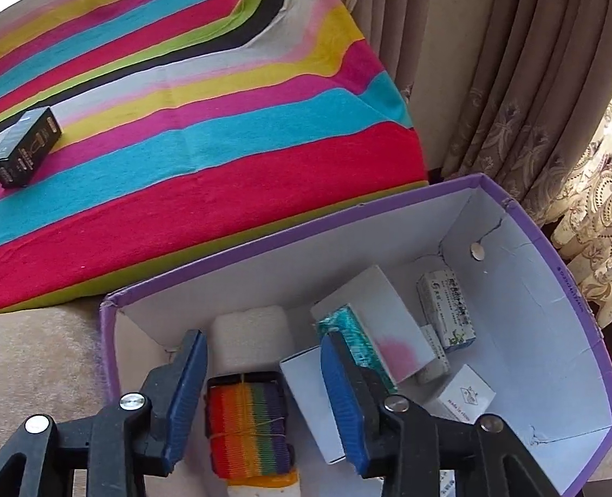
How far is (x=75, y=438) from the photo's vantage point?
0.056 metres

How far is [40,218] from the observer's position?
208 mm

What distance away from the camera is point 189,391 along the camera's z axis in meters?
0.087

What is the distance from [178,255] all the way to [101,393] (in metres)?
0.098

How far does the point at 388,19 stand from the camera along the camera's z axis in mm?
467

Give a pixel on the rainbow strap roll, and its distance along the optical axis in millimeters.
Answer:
(248, 429), 204 millimeters

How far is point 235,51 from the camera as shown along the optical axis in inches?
14.61

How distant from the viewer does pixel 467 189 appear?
0.249 m

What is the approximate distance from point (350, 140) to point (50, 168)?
279mm

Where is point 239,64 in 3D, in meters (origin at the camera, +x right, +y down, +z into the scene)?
(-0.072, -0.217, 0.345)

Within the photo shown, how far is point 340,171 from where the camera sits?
244 mm

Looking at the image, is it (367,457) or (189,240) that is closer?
(367,457)

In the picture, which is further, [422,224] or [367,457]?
[422,224]

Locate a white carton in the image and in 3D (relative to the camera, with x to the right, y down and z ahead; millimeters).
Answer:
[382, 310], at (57, 46, 241)

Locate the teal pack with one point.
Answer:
(349,326)

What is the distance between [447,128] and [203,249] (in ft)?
2.940

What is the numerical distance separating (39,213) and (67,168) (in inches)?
2.13

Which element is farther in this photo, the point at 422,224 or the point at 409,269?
the point at 409,269

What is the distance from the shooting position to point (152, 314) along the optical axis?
0.204 metres

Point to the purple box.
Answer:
[565,283]

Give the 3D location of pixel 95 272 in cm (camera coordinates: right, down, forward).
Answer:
(-13.6, 1.5, 18.5)
